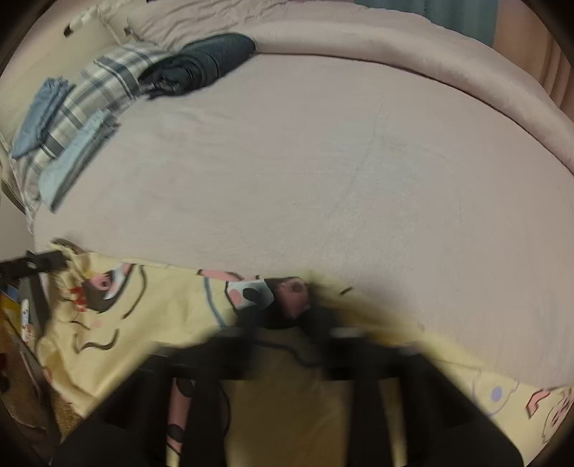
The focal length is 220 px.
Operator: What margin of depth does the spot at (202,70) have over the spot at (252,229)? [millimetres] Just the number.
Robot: 158
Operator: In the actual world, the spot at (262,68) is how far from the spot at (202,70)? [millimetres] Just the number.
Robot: 108
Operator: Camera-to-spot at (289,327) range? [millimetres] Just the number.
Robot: 96
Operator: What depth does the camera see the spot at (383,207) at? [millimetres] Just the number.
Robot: 124
